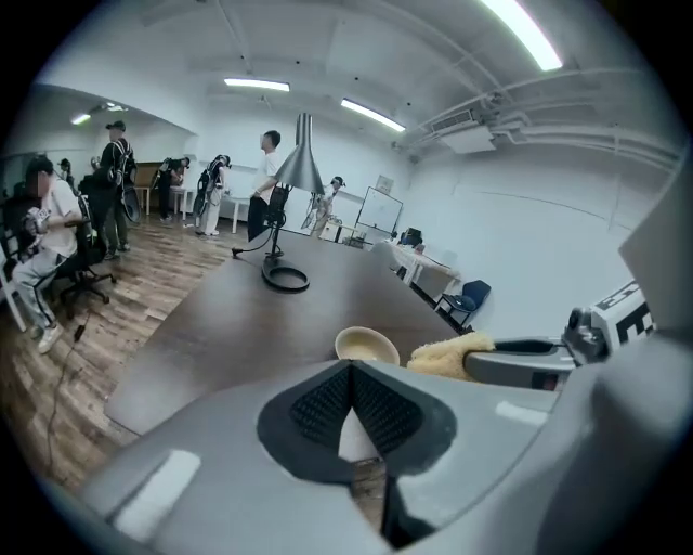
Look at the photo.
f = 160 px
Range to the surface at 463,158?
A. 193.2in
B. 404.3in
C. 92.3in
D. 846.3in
C. 92.3in
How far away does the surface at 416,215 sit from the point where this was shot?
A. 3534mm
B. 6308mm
A. 3534mm
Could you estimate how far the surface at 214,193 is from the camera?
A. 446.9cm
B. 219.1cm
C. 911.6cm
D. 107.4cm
B. 219.1cm
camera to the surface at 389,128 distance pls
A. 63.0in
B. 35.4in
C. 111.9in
C. 111.9in
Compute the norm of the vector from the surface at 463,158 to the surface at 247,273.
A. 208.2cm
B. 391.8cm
B. 391.8cm
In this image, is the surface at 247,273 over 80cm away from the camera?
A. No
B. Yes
A. No
